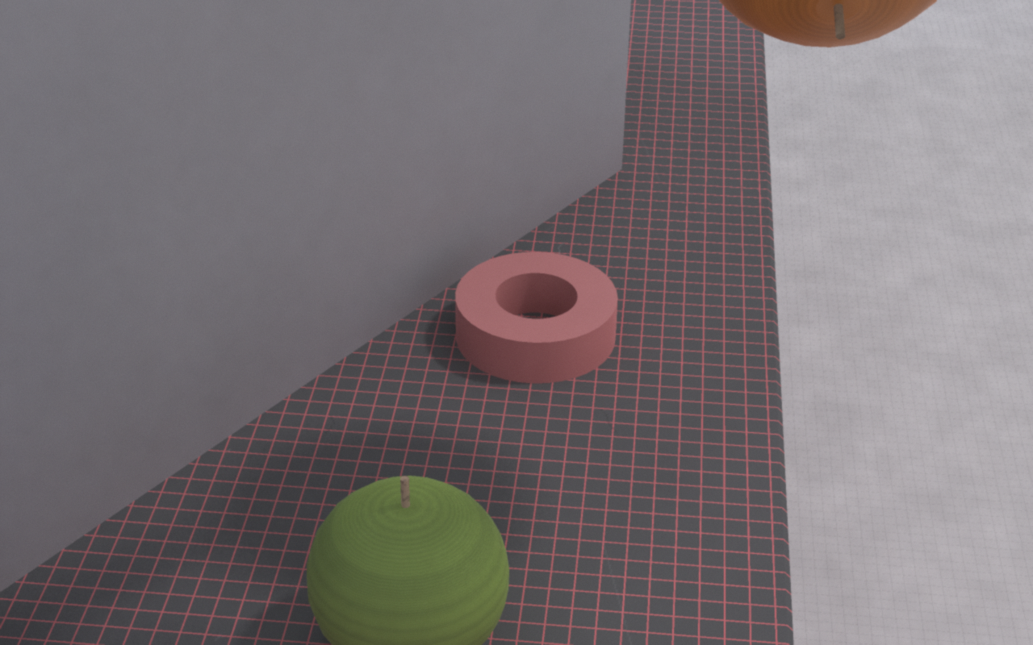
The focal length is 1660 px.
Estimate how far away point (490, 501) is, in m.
0.57
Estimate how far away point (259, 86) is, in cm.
54.8
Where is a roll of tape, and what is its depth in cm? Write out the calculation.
Pixel: (533, 339)
Edge pixels: (456, 317), (616, 317)
Apparent size = 616 - 456 = 160 px
Real size ≈ 6.1 cm
Depth = focal length × real size / apparent size = 1660 × 6.1 / 160 = 63.3 cm
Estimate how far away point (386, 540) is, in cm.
47.8
